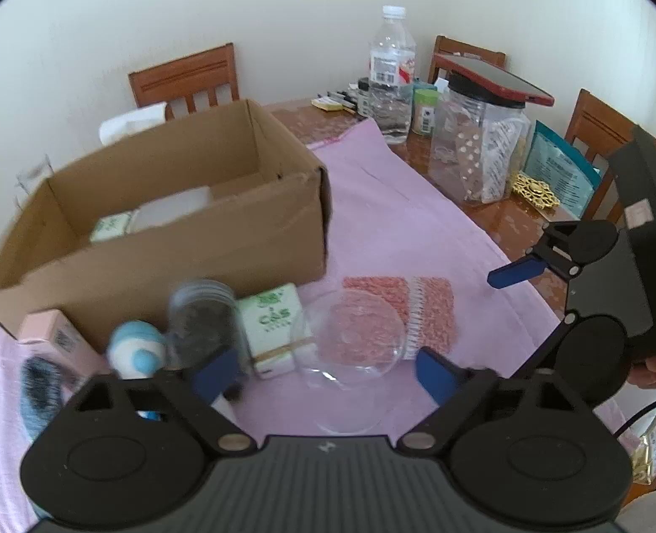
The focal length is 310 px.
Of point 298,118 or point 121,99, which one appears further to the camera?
point 121,99

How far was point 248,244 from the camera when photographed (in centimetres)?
20.4

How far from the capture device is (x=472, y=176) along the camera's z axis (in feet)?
1.09

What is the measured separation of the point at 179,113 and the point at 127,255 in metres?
1.05

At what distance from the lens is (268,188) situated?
184mm

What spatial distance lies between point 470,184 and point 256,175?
27.0 cm

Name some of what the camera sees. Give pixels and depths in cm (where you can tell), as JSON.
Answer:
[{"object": "dark jar", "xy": [204, 325], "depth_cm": 18.9}, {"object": "rolled pink knit cloth", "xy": [419, 313], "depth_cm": 19.7}, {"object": "cardboard box", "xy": [204, 254], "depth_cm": 19.3}, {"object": "blue-white ball", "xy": [135, 351], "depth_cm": 17.5}, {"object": "pink carton", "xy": [57, 338]}, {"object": "clear plastic cup", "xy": [351, 351]}]

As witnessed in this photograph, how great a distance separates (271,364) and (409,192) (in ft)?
0.85

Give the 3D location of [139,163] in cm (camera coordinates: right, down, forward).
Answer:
(-22.9, -12.6, 31.5)

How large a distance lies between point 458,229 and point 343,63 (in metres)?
1.10

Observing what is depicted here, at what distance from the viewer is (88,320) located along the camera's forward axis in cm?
18.0

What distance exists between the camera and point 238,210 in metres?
0.18

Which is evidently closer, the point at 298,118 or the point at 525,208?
the point at 525,208

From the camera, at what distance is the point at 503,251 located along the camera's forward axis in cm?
28.6

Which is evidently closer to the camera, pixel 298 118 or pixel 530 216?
pixel 530 216

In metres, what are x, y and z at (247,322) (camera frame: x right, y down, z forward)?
(-0.058, 0.040, 0.216)

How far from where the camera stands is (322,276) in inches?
10.42

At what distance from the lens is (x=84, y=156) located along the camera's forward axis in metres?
0.27
